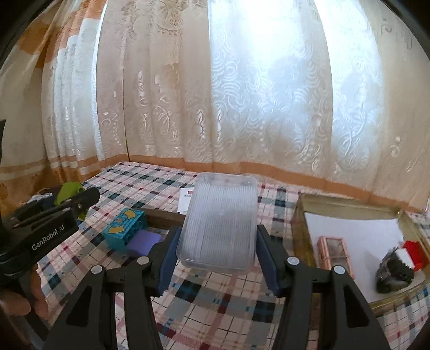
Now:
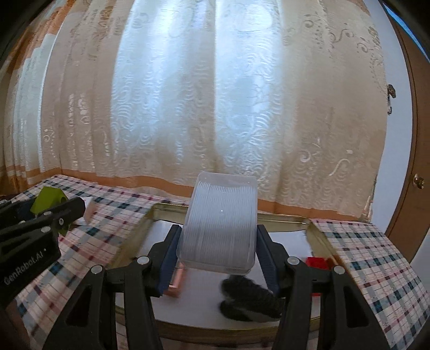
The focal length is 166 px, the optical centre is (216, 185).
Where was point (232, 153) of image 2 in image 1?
[346, 145]
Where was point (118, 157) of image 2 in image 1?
[223, 141]
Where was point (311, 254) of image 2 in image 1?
[402, 239]
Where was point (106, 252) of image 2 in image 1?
hidden
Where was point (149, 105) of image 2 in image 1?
[256, 85]
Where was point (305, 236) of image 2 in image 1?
[397, 224]
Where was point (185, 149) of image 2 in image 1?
[305, 137]
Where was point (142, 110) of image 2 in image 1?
[250, 90]
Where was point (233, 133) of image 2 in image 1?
[348, 125]
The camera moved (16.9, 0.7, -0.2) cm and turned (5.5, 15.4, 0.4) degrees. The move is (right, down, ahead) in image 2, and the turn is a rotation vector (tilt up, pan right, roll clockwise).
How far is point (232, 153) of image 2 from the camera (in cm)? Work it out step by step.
Match in image 1: (346, 145)
Lens distortion: too large to triangulate
Estimated depth ≈ 35.3 cm
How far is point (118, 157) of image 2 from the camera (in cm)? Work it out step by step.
Match in image 1: (223, 141)
Lens distortion: too large to triangulate
Estimated depth ≈ 37.8 cm
